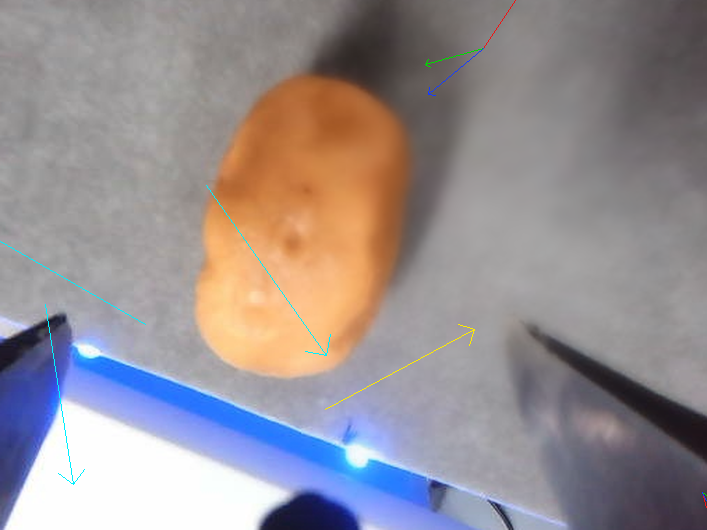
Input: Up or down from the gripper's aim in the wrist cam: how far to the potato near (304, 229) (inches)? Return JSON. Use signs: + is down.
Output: {"down_in": -0.4}
